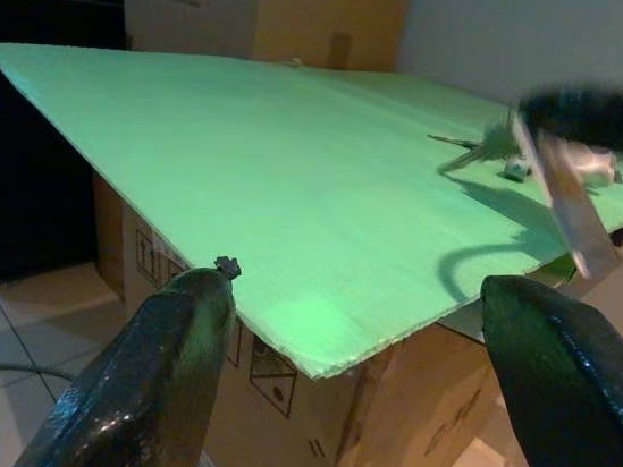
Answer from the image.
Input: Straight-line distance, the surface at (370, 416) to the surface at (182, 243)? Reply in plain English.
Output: approx 20.3 centimetres
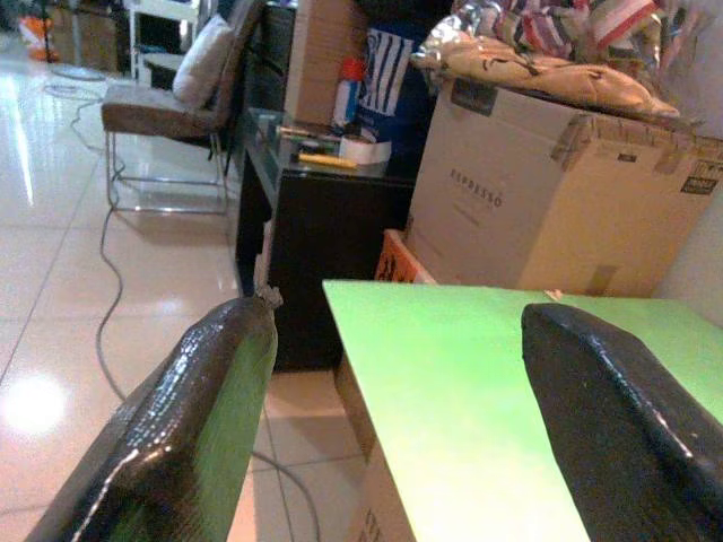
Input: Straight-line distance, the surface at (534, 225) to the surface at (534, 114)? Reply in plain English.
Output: approx 15.5 centimetres
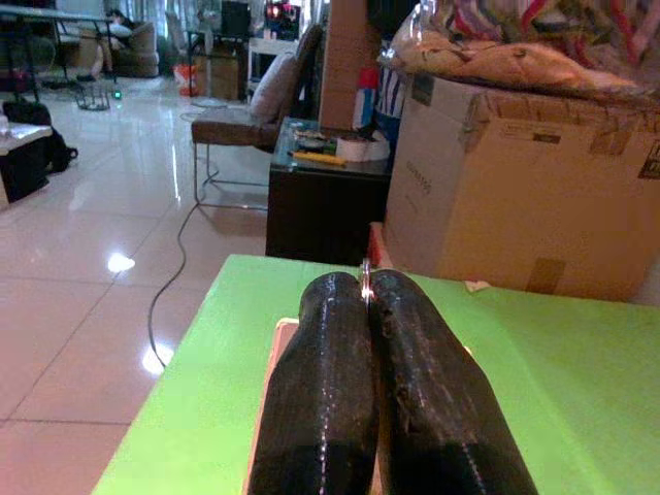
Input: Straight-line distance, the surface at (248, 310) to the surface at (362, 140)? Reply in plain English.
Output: approx 64.1 centimetres
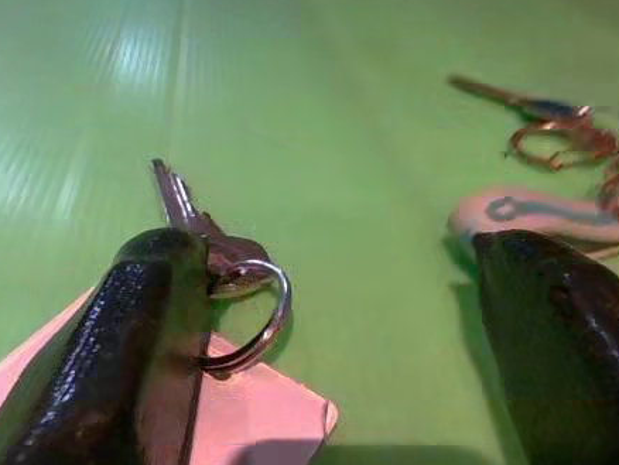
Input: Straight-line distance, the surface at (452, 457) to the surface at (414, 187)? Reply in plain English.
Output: approx 7.6 centimetres
